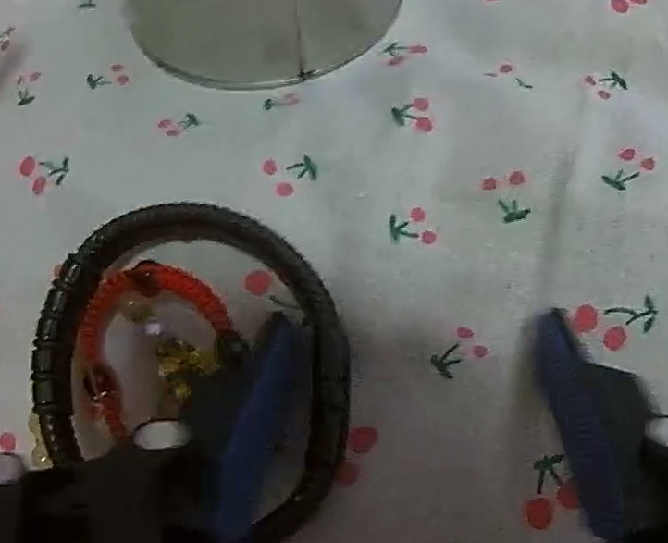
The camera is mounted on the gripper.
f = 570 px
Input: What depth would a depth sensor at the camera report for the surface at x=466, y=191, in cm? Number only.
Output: 13.3
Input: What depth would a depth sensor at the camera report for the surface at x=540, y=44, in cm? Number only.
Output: 15.3
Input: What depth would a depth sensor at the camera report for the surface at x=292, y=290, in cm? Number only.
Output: 12.5
